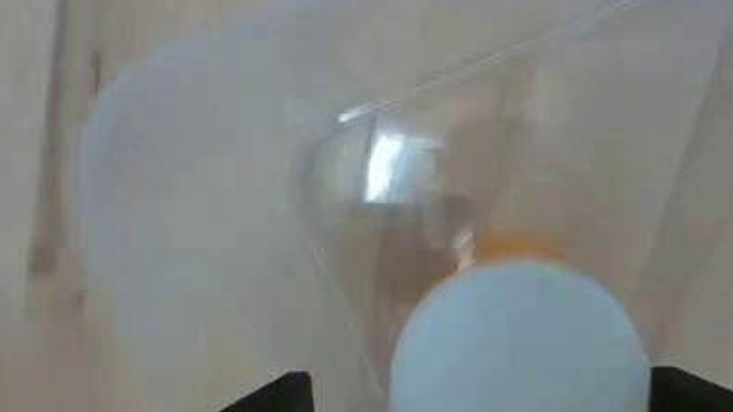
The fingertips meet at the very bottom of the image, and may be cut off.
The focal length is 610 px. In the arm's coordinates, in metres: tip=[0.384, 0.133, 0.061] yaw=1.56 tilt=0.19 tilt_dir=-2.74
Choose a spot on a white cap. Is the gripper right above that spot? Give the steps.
White cap: at (519, 388)
Spot straight below the gripper: (477, 396)
Error right in the image ≈ 0.007 m
Error up in the image ≈ 0.007 m
Image right, in the arm's axes = (cos(yaw), sin(yaw)) = (cos(1.56), sin(1.56)) = (0.011, 1.000)
Image up, in the arm's axes = (-sin(yaw), cos(yaw)) = (-1.000, 0.011)
Move = error right × image right + error up × image up = 0.007 × (0.011, 1.000) + 0.007 × (-1.000, 0.011) = (-0.007, 0.007) m
Goal = tip + move = (0.384, 0.133) + (-0.007, 0.007) = (0.377, 0.140) m
Length of the move = √((-0.007)² + 0.007²) = 0.010 m
Lined up (within 0.02 m)? 0.010 < 0.02, so yes
